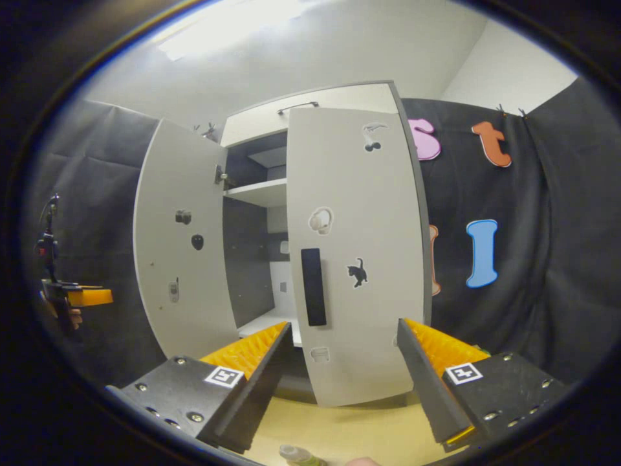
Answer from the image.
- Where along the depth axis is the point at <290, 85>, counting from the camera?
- 144.9 cm
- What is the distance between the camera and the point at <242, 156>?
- 60.7 cm
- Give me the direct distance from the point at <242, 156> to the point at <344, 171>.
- 41.4 cm
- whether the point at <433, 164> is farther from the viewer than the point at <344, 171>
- yes
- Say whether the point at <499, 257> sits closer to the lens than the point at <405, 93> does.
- yes
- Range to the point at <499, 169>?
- 58.5 cm
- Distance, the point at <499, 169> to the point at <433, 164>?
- 33.7 cm
